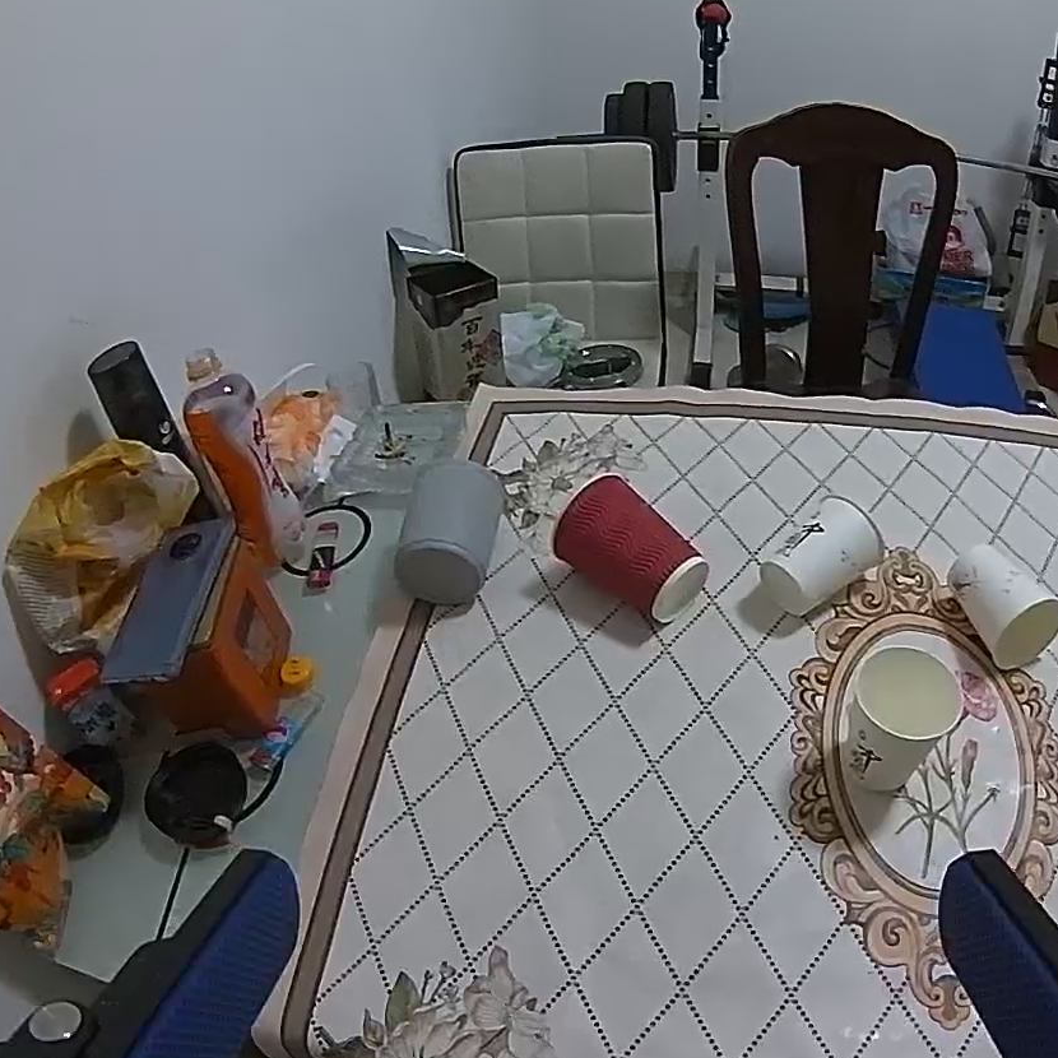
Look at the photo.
**Question:** Which direction should the white paper cup at pixel <838, 547> be nudged, left or right, to bring it sideways toward the red ribbed cup at pixel <611, 536> in the picture?
**Answer:** Left

**Question:** Would moving the white paper cup at pixel <838, 547> leftward in the camera view bring it horizontally closer to the red ribbed cup at pixel <611, 536>?
**Answer:** Yes

